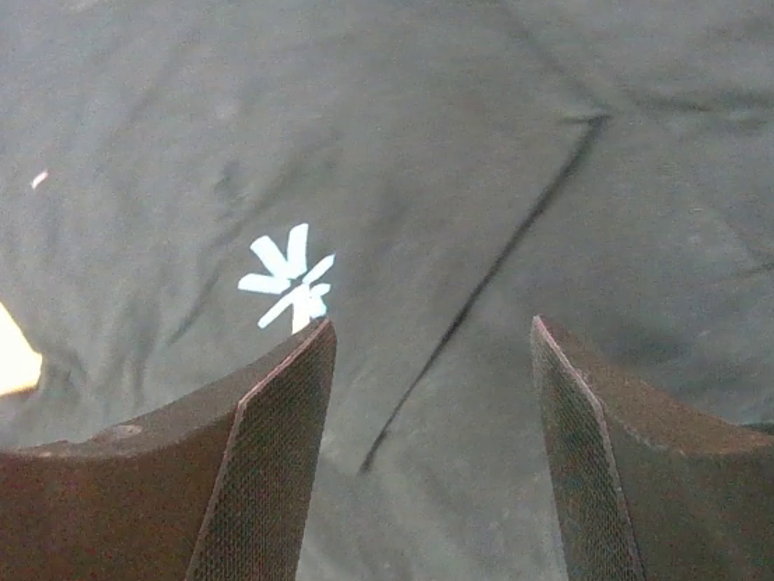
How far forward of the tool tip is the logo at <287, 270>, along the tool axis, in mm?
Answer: 67 mm
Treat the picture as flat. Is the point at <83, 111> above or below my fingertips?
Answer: above
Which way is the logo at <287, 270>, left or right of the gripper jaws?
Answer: left
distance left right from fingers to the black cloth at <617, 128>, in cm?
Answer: right 5.9 cm
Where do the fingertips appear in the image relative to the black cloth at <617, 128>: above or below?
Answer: below
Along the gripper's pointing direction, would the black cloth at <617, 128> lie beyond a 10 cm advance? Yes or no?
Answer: no
